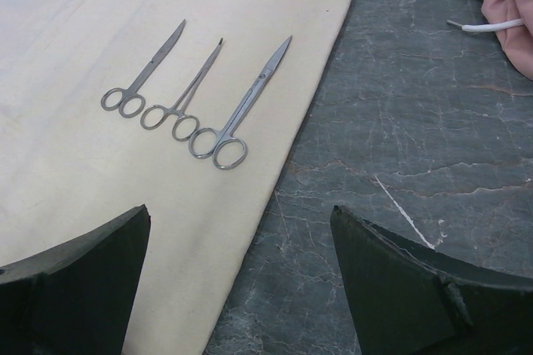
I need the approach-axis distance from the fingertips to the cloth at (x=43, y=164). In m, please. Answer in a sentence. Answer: Looking down the gripper's axis, the fingertips are behind the cloth at (x=43, y=164) by 0.124 m.
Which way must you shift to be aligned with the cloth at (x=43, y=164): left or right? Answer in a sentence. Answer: To line up with the cloth at (x=43, y=164), the gripper must shift left.
